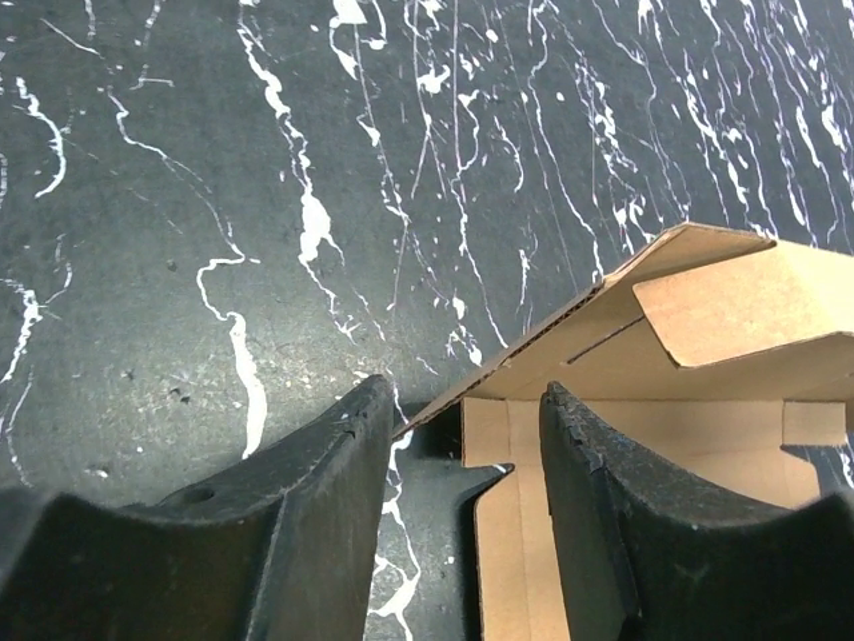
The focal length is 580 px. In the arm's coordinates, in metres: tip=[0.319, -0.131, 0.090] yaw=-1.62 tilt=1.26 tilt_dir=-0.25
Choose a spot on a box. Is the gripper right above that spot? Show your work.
Box: pixel (751, 343)
Spot straight below the gripper: (355, 430)
Gap right in the picture ≈ 0.043 m
Gap up in the picture ≈ 0.007 m
Picture right, in the arm's axes = (cos(yaw), sin(yaw)) = (cos(-1.62), sin(-1.62)) = (-0.049, -0.999)
Picture up, in the arm's axes = (-sin(yaw), cos(yaw)) = (0.999, -0.049)
Move = gap right · picture right + gap up · picture up = 0.043 · (-0.049, -0.999) + 0.007 · (0.999, -0.049) = (0.005, -0.043) m
Goal = tip + move = (0.319, -0.131) + (0.005, -0.043) = (0.324, -0.174) m
Length of the move = √(0.005² + (-0.043)²) = 0.043 m
Lined up (within 0.02 m)? 0.043 ≥ 0.02, so no
